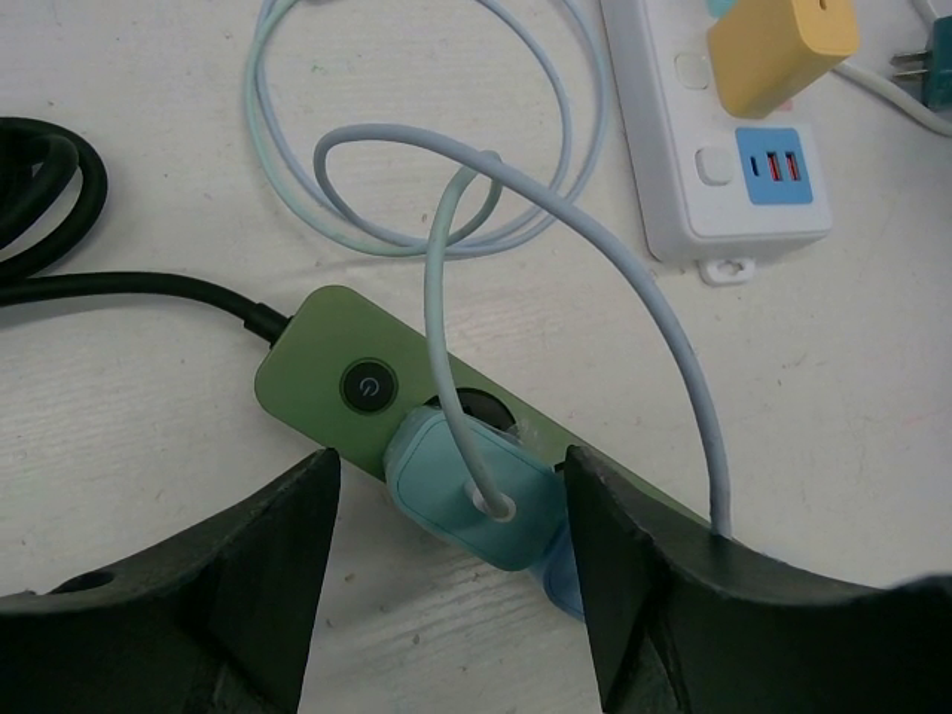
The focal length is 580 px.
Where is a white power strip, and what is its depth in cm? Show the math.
Position in the image: (732, 189)
Edge pixels: (629, 149), (800, 116)
Apparent span = sqrt((800 - 629)**2 + (149 - 116)**2) = 174 px
Real span ~ 7.5 cm
Distance from the camera = focal length * real span / apparent span = 580 * 7.5 / 174 = 25.0 cm
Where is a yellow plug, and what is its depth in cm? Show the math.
Position in the image: (771, 48)
Edge pixels: (711, 59), (842, 59)
Apparent span = 842 - 711 = 131 px
Real span ~ 4.9 cm
Distance from the camera = focal length * real span / apparent span = 580 * 4.9 / 131 = 21.7 cm
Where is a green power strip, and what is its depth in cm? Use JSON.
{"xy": [345, 372], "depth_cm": 17.3}
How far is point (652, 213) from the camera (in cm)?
23.8
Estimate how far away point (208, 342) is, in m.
0.191
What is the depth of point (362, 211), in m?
0.214
